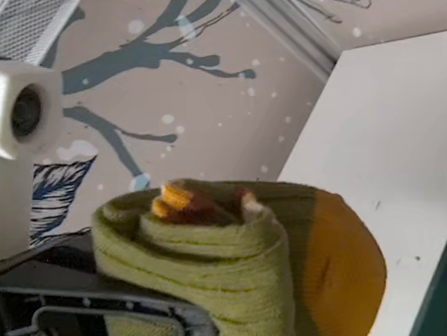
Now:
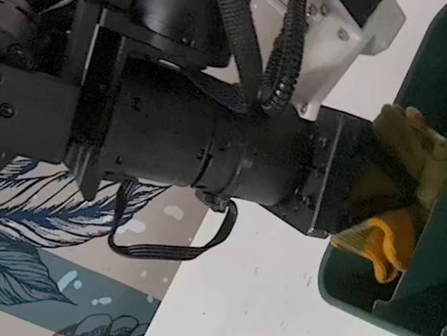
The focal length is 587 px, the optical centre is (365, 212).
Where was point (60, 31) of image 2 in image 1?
moved
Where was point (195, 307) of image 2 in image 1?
out of view
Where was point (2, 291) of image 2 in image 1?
out of view
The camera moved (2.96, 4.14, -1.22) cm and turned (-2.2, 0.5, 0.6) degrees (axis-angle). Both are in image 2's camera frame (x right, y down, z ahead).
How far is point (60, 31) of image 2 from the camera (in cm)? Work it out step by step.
Match in image 1: it moved, so can't triangulate
Depth ≈ 27.4 cm
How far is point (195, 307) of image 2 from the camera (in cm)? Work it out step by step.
Match in image 1: out of view, so can't triangulate
Depth ≈ 69.2 cm
